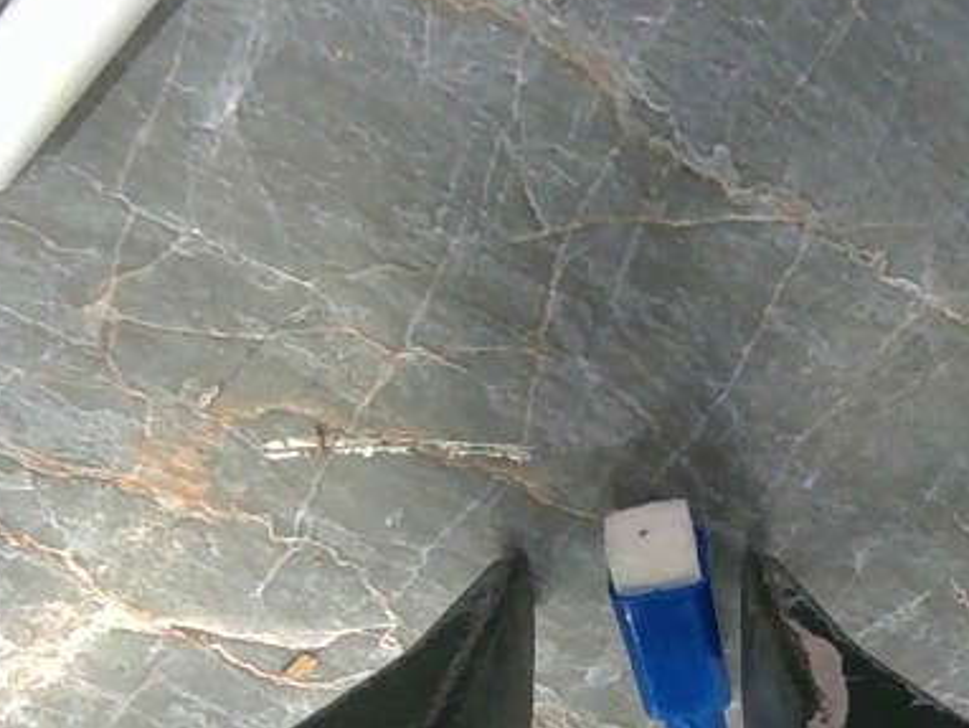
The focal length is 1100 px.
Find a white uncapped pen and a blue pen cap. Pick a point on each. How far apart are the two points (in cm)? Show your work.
White uncapped pen: pixel (74, 16), depth ~ 10.0 cm
Blue pen cap: pixel (665, 627), depth ~ 14.2 cm
Difference across the image ~ 8.4 cm
Depth difference = 14.2 - 10.0 = 4.2 cm
Distance = sqrt(difference across the image**2 + depth difference**2) = sqrt(8.4**2 + 4.2**2) = 9.4 cm
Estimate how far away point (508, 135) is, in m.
0.115
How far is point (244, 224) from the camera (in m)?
0.120
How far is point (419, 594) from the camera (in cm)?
15.1
